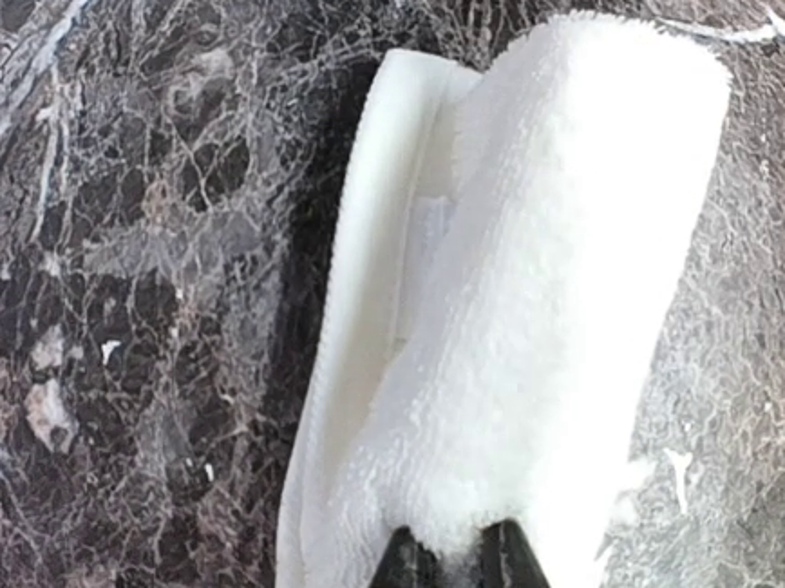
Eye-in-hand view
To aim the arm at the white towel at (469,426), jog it 0.1cm right and 2.5cm up.
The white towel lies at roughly 8.6cm from the camera.
